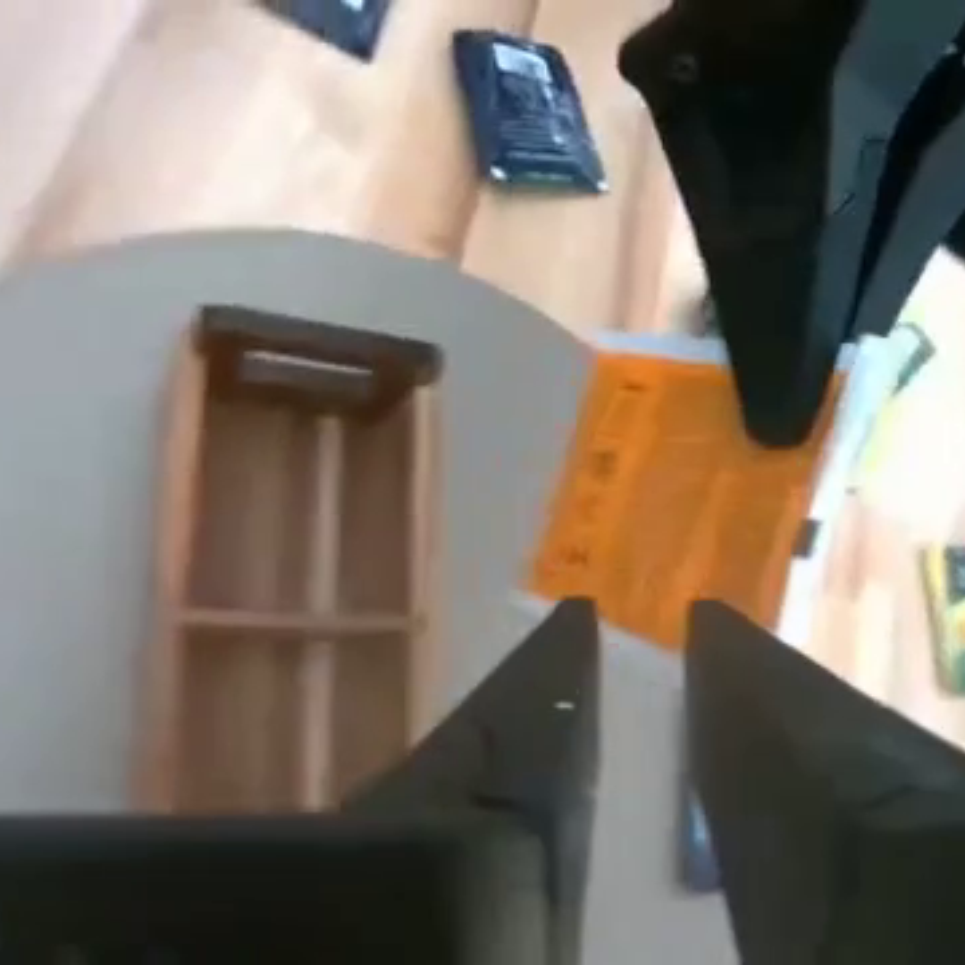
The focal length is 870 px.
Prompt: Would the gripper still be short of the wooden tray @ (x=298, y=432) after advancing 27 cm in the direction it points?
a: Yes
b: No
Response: b

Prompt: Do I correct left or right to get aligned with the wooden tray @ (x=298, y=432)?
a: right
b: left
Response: b

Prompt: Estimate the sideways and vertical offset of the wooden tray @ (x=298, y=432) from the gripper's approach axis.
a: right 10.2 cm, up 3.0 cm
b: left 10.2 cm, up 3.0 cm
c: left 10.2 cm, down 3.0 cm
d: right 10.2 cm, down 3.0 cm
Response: c

